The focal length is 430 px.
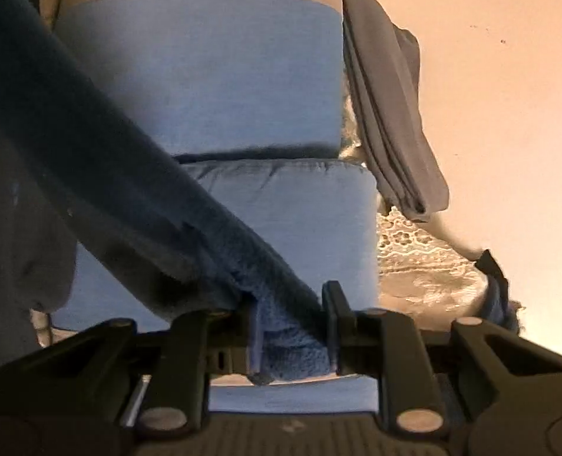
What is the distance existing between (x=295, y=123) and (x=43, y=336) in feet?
1.091

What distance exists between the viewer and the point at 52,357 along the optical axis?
7.3 centimetres

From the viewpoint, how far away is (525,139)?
0.640m

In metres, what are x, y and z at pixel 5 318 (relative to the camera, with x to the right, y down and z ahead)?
(-0.247, 0.088, 0.332)

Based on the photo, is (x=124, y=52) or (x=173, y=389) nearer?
(x=173, y=389)

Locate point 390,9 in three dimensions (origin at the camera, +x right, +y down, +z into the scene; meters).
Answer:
(0.202, -0.398, 0.711)

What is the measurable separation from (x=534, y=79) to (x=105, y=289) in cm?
72.8

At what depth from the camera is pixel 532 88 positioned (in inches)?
25.18

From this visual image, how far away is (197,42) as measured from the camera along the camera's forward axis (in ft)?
1.356

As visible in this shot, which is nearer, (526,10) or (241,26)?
(241,26)

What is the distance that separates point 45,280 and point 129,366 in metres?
0.333

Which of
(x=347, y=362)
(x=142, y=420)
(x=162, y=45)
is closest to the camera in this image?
(x=142, y=420)

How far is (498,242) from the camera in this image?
0.640 meters

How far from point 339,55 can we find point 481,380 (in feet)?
1.488

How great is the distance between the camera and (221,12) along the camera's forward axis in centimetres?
41.5

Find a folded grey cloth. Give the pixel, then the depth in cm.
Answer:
[387, 108], 52.9 cm

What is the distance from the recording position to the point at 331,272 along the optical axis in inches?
16.76

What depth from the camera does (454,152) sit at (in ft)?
2.206
